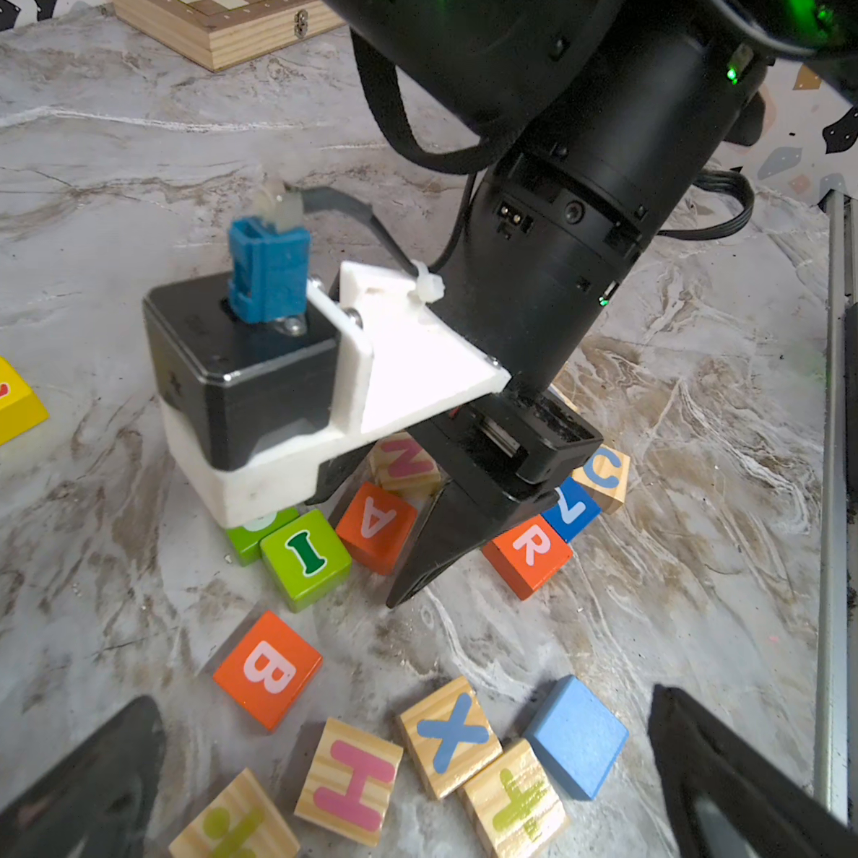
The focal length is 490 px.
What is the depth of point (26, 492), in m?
0.22
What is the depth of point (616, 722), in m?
0.20
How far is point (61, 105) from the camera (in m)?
0.37
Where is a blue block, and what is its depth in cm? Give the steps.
Location: (578, 734)
Edge pixels: (546, 769), (607, 708)
Size in the image = √((607 − 546)² + (769 − 708)²) = 86 px
Actual size ≈ 3.3 cm
Distance = focal length × actual size ÷ size in the image = 490 × 3.3 ÷ 86 = 18.8 cm
